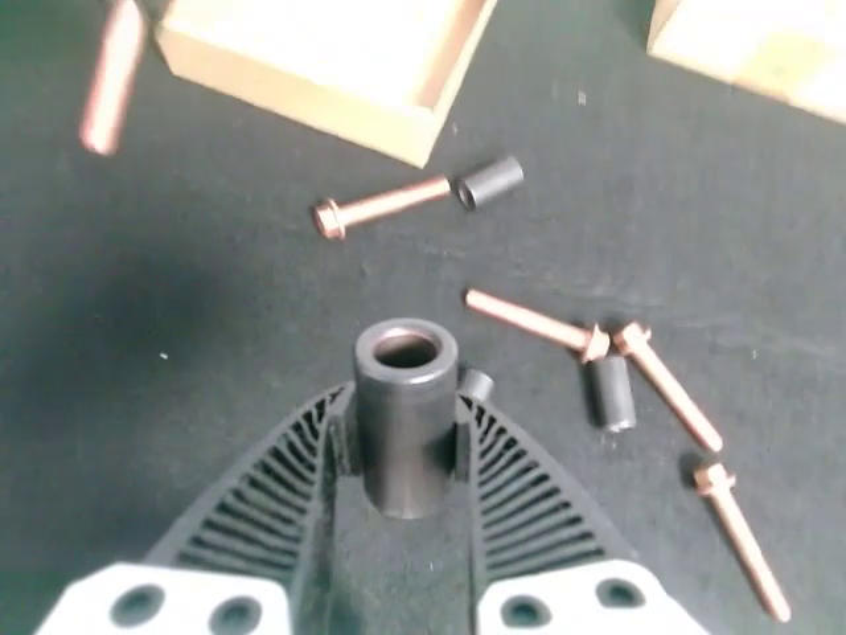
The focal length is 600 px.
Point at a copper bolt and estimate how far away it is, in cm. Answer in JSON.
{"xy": [588, 343], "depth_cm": 31.4}
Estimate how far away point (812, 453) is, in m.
0.32
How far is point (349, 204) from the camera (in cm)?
33.3
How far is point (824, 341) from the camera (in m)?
0.35
